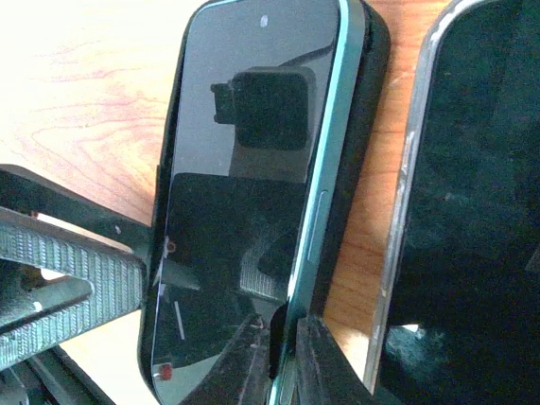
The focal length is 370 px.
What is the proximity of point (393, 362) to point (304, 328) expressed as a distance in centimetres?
2.5

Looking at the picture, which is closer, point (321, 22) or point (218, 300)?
point (321, 22)

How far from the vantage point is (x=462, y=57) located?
0.07 m

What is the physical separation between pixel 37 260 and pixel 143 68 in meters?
0.10

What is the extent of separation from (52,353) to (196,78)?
0.22m

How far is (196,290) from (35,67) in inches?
7.91

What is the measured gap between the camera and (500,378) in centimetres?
7.4

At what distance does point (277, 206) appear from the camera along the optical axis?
0.318ft

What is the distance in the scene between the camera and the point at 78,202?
5.88 inches

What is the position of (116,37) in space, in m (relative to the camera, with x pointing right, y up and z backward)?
(-0.073, 0.078, -0.176)

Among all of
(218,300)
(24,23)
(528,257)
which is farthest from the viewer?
(24,23)

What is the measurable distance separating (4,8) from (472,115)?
1.042 ft

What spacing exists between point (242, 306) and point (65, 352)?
18.3cm

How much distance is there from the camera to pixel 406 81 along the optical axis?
0.09 metres

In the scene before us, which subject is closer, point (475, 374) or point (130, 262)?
point (475, 374)

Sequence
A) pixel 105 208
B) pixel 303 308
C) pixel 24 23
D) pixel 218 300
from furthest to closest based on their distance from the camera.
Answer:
pixel 24 23 → pixel 105 208 → pixel 218 300 → pixel 303 308

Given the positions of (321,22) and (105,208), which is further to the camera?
(105,208)

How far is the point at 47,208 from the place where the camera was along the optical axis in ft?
0.49

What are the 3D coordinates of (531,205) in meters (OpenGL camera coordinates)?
(0.051, -0.001, -0.070)

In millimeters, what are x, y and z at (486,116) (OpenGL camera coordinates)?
(44, 17, -73)

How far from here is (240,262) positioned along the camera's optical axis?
0.353 ft

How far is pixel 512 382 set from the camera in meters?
0.07

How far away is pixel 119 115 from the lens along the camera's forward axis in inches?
6.98
